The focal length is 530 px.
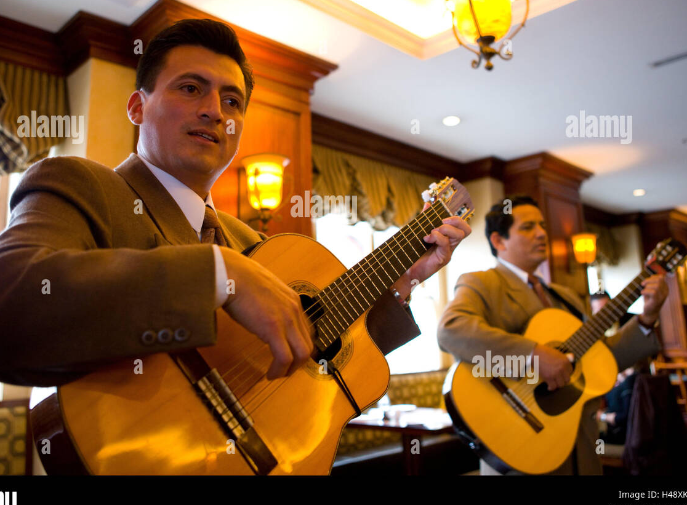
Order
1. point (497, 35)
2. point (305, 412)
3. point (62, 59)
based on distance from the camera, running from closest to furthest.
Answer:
point (305, 412), point (497, 35), point (62, 59)

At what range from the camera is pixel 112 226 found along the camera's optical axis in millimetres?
906

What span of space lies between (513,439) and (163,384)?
1829 millimetres

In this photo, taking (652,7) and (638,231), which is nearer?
(652,7)

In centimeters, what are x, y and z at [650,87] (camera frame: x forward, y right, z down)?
(480, 277, -149)

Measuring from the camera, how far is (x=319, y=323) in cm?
106

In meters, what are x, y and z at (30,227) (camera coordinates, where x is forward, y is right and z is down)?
(0.73, -0.44, -0.04)

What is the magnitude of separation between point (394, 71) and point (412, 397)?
3.31 m

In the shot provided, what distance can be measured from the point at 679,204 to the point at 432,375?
653cm

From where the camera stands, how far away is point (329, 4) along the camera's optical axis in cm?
342

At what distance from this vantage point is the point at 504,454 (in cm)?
218

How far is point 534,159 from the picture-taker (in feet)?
21.7

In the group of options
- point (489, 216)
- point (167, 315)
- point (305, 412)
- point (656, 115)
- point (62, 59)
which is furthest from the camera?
point (656, 115)

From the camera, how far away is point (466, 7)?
2.49 metres

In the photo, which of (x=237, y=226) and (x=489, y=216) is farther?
(x=489, y=216)

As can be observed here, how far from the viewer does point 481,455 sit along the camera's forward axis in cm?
225

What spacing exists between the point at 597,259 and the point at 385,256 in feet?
29.4

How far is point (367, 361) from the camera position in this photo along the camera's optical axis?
109 cm

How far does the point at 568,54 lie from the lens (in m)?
4.13

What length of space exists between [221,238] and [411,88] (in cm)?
388

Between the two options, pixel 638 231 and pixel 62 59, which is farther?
pixel 638 231

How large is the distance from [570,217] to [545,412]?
548 centimetres

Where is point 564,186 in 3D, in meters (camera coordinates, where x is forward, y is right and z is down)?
(7.17, 2.97, -0.89)
